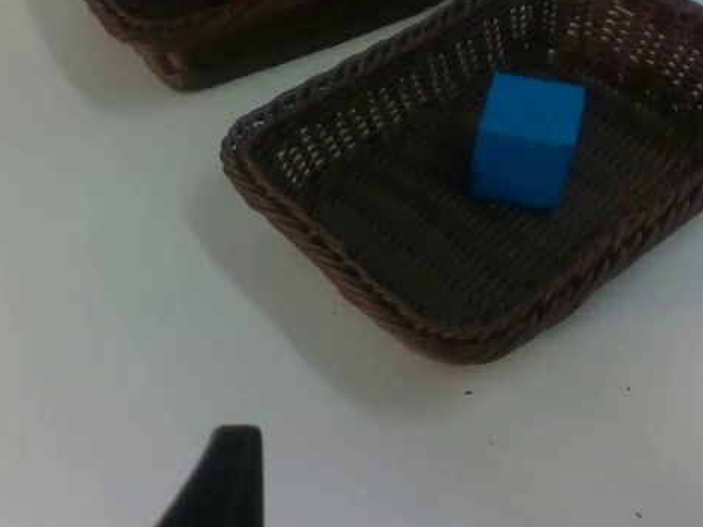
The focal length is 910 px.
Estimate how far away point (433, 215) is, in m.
0.513
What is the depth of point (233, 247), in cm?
52.0
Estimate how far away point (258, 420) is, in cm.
44.9
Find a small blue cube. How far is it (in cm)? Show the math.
Position in the image: (529, 130)
Endpoints: (514, 203), (539, 79)
Apparent size = sqrt((539 - 514)^2 + (203 - 79)^2) = 126 px
True size ≈ 6.9 cm
Depth = focal length * true size / apparent size = 910 * 6.9 / 126 = 49.8 cm
